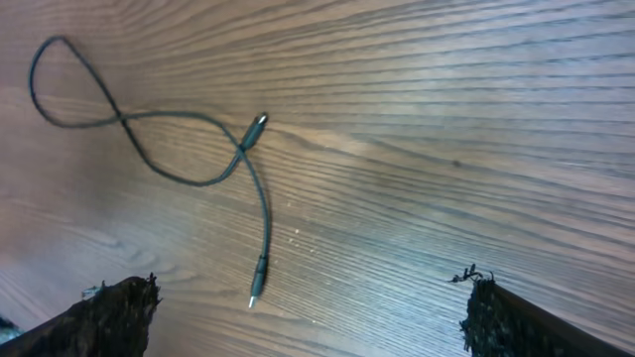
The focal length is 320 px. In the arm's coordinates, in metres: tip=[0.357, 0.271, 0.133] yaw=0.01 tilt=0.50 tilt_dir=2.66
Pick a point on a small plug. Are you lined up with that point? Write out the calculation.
Small plug: pixel (263, 261)
Going straight down, the gripper lands at: (404, 192)
Offset right in the image ≈ -0.115 m
Offset up in the image ≈ -0.074 m
Image right, in the arm's axes = (cos(yaw), sin(yaw)) = (cos(0.01), sin(0.01)) = (1.000, 0.010)
Image up, in the arm's axes = (-sin(yaw), cos(yaw)) = (-0.010, 1.000)
Move = offset right × image right + offset up × image up = -0.115 × (1.000, 0.010) + (-0.074) × (-0.010, 1.000) = (-0.114, -0.075) m
Goal = tip + move = (0.357, 0.271) + (-0.114, -0.075) = (0.243, 0.196) m
Length of the move = √((-0.114)² + (-0.075)²) = 0.136 m
Lined up (within 0.02 m)? 0.136 ≥ 0.02, so no
